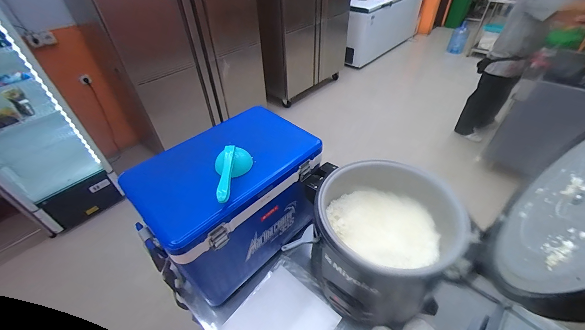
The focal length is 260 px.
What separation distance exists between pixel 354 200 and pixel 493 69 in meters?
2.172

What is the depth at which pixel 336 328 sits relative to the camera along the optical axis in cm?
72.0

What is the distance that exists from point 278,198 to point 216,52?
5.379 feet

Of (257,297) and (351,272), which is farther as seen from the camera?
(257,297)

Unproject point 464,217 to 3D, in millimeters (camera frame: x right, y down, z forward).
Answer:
(383, 116, 568)

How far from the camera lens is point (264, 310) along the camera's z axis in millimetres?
771

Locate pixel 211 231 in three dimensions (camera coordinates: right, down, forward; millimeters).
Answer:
(-178, 147, 565)

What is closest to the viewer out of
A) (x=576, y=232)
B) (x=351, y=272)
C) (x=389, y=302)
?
(x=576, y=232)

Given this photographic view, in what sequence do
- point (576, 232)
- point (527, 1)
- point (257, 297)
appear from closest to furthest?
point (576, 232)
point (257, 297)
point (527, 1)

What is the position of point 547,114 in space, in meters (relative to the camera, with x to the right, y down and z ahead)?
(1.661, -0.325, 1.664)

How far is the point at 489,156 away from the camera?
211.1 centimetres

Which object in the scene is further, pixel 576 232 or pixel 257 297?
pixel 257 297

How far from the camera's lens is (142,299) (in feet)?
6.557

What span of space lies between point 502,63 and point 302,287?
2447 mm

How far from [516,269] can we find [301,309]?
553 millimetres

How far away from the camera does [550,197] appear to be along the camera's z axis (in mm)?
452

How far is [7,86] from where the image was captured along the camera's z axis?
142.4 centimetres

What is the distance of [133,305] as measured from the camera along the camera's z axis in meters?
1.956

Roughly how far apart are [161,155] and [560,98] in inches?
88.65

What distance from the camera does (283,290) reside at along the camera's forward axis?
795 mm

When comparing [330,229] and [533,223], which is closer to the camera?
[533,223]

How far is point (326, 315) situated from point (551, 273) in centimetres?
54.9

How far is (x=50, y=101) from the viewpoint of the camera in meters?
1.532
